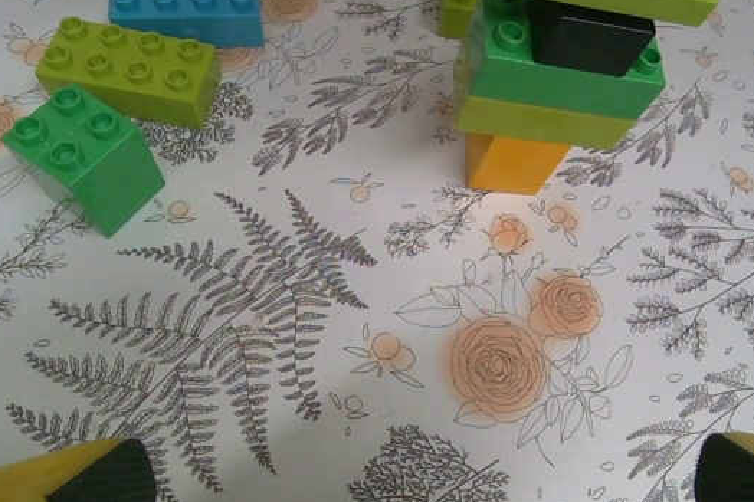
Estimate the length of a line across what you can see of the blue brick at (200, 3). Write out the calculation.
True size ≈ 6.2 cm
Edges: (110, 2), (259, 5)
Size in pixels = √((259 - 110)² + (5 - 2)²) = 149 px
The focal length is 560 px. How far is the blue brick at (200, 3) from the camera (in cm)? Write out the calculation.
Depth = focal length · true size / size in pixels = 560 · 6.2 / 149 = 23.3 cm
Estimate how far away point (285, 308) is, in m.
0.21
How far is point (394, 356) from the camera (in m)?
0.21
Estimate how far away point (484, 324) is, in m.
0.22
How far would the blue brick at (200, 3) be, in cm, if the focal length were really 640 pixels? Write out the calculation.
Depth = focal length · true size / size in pixels = 640 · 6.2 / 149 = 26.6 cm
